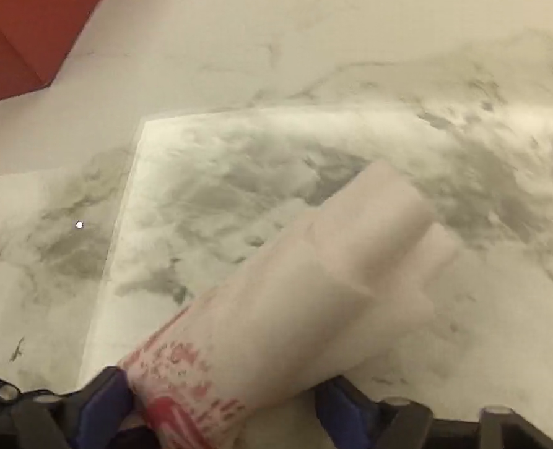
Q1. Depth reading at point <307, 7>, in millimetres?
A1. 229 millimeters

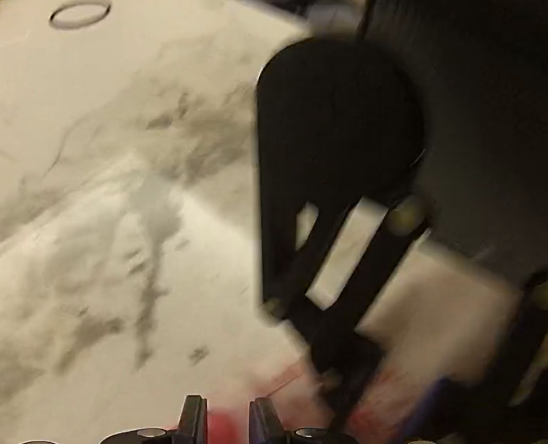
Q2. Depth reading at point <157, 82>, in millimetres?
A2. 310 millimeters

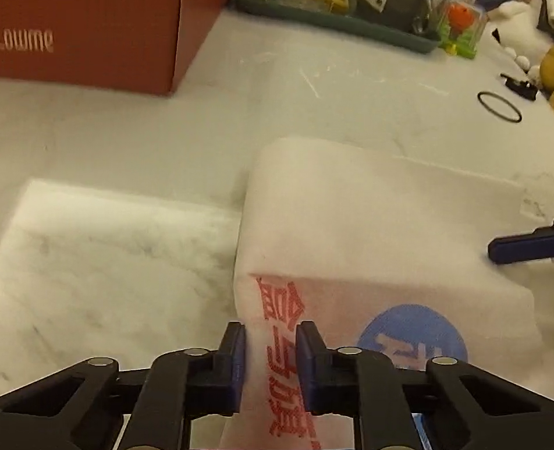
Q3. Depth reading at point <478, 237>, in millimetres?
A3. 243 millimeters

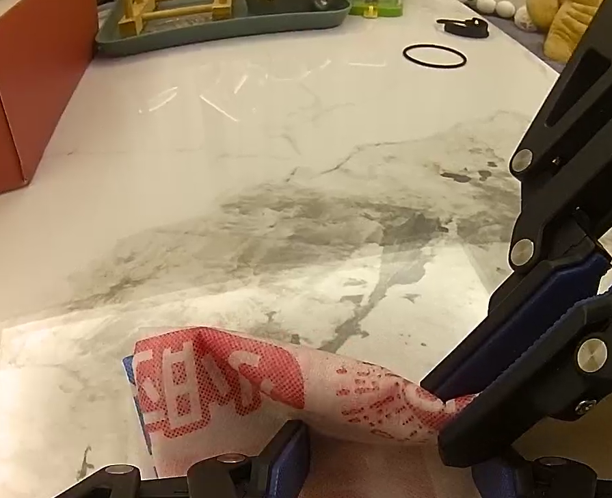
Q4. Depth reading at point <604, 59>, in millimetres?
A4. 134 millimeters

